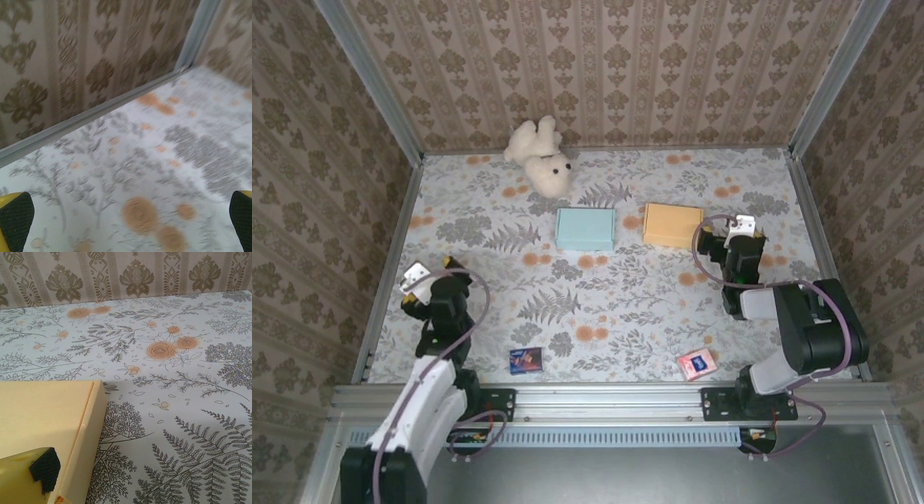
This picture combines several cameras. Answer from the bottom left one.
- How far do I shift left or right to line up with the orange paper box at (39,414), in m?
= left by 0.093
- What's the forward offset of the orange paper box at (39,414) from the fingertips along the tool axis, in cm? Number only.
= 6.5
